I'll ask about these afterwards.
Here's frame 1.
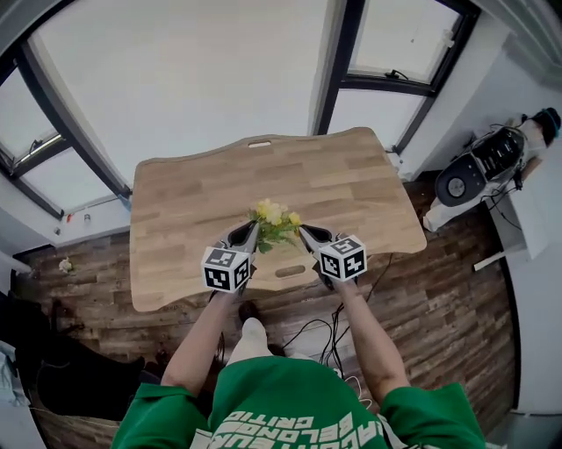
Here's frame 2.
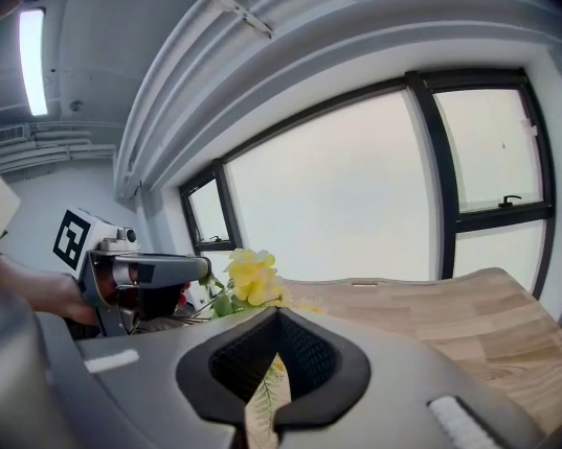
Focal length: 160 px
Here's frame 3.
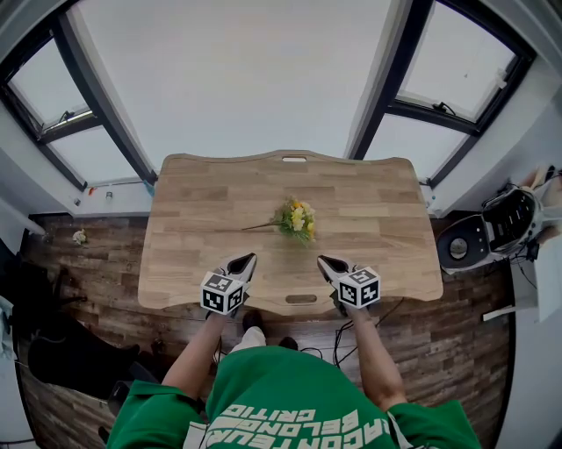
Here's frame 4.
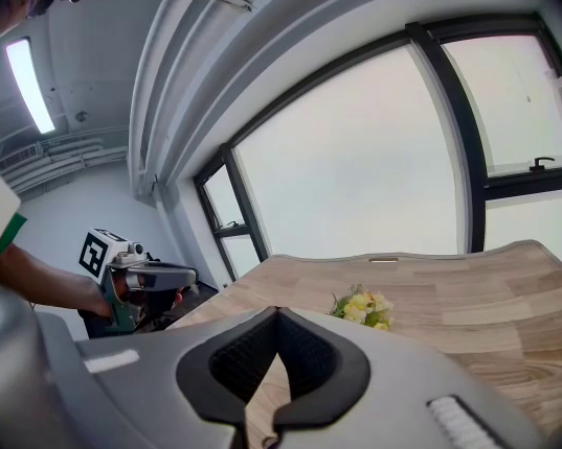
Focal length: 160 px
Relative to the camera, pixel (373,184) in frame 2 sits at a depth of ninety-one centimetres.
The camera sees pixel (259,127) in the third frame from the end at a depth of one hundred ten centimetres.
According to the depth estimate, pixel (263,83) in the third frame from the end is seventy-nine centimetres from the camera.
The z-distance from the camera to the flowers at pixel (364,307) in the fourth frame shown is thirty-two centimetres.
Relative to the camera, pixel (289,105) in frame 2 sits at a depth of eighty-nine centimetres.
